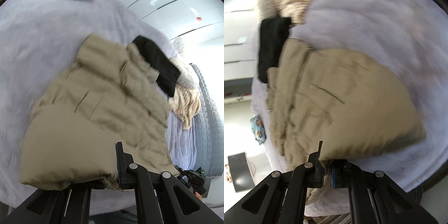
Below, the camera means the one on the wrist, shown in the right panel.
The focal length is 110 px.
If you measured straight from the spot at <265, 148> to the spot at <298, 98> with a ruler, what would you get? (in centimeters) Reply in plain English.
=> Estimated: 98.8 centimetres.
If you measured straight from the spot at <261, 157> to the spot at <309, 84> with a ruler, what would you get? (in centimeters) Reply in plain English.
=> Estimated: 192.8 centimetres.
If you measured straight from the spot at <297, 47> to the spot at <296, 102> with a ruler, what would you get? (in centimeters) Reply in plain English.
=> Estimated: 17.5 centimetres.
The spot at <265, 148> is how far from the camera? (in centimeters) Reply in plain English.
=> It's about 89.5 centimetres away.
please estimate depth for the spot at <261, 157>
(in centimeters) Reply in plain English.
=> Maybe 140.8 centimetres.
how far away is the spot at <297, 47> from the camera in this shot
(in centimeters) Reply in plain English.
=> 26.5 centimetres, roughly.
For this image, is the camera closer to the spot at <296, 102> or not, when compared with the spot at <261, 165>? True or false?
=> true
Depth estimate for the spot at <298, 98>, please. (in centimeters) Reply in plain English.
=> It's roughly 28.0 centimetres from the lens.
